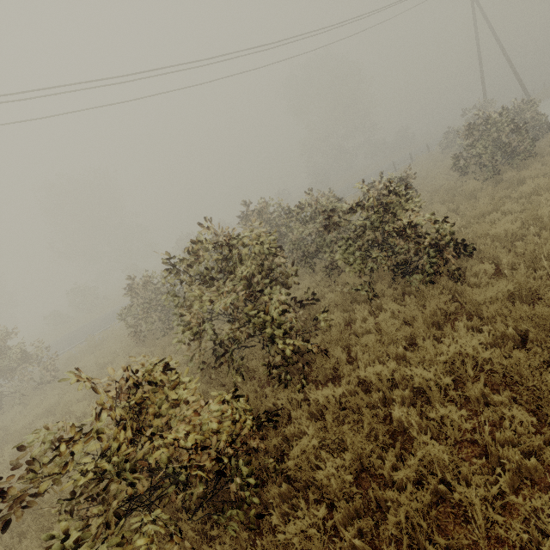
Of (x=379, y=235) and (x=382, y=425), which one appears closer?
(x=382, y=425)

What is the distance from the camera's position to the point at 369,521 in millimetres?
3080

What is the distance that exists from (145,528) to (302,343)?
334cm

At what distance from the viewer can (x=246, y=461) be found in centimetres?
326

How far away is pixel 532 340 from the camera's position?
4.35 meters

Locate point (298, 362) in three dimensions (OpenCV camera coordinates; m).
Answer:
(0.51, 1.89, 5.97)

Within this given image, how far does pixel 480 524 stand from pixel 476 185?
12069 mm

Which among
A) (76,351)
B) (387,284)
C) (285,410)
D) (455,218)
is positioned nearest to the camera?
(285,410)

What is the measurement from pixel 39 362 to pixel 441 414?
17211mm

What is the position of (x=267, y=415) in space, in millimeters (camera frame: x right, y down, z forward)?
(-111, 2140, 4188)

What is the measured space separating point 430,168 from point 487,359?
749 inches

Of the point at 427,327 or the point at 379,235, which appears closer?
the point at 427,327

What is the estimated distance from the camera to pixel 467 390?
386 cm

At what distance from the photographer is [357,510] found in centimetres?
336

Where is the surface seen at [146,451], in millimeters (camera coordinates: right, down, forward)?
(-1310, 1801, 2805)

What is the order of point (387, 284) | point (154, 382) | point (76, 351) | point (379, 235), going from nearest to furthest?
1. point (154, 382)
2. point (379, 235)
3. point (387, 284)
4. point (76, 351)

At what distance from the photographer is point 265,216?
39.4 ft

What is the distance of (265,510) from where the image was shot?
3949 mm

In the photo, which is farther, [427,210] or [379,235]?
[427,210]

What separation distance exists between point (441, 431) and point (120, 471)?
13.3 ft

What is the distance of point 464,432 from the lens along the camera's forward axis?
3764 mm
